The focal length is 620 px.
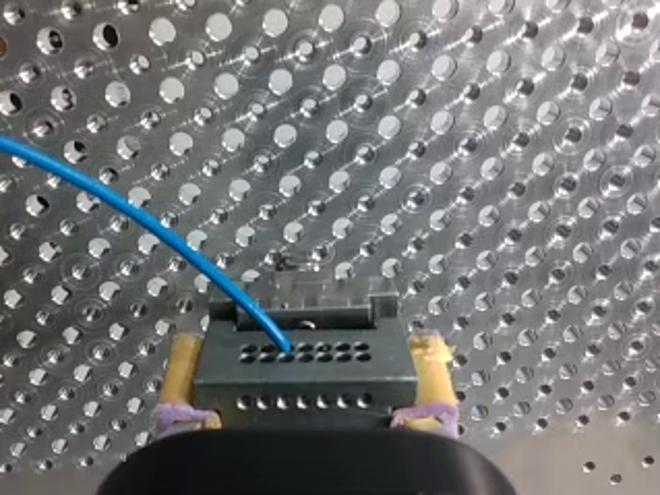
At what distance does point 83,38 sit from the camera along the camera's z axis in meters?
0.234

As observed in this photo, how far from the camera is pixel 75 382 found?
0.295 meters

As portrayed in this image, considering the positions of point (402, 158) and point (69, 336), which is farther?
point (69, 336)

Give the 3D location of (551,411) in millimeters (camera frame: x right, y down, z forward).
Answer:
(115, 85, 329)

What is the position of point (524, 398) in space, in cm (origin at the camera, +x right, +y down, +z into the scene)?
(10.0, 7.8, 32.4)

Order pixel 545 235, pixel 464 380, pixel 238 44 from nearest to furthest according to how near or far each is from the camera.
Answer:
pixel 238 44 < pixel 545 235 < pixel 464 380

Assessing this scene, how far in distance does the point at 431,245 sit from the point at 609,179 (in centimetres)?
8.0

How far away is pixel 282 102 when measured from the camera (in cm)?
25.2

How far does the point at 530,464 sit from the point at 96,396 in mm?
233

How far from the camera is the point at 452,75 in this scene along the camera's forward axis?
0.832 ft

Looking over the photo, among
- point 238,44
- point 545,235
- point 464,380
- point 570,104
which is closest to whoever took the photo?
point 238,44

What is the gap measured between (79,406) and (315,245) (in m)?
0.143

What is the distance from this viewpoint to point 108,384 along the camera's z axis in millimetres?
300

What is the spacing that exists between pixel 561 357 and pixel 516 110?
0.422 feet

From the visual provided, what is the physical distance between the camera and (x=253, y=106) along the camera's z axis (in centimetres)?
25.3

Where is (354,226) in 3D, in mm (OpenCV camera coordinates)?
(11, -9, 277)

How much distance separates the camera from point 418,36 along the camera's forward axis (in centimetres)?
24.7

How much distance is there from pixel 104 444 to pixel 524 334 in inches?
8.58

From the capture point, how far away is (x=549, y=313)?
30.4 cm

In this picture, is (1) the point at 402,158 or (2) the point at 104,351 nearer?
(1) the point at 402,158

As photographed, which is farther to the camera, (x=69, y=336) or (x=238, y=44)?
(x=69, y=336)

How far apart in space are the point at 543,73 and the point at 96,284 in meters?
0.210

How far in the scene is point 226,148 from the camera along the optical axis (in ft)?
0.844
